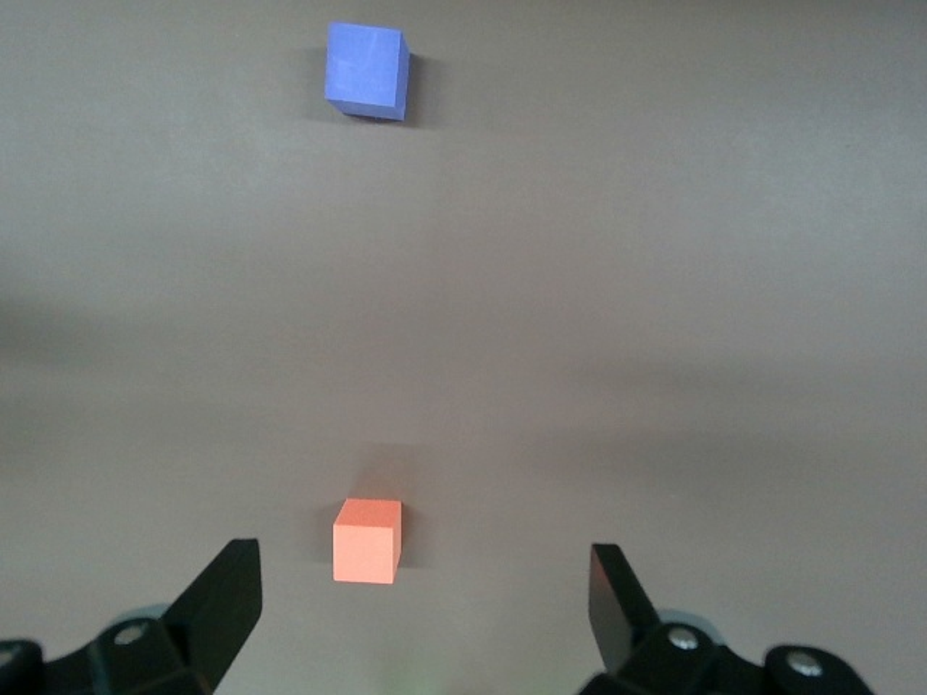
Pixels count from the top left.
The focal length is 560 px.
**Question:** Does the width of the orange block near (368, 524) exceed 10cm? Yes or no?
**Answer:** no

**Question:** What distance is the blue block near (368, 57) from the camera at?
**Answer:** roughly 45.9cm

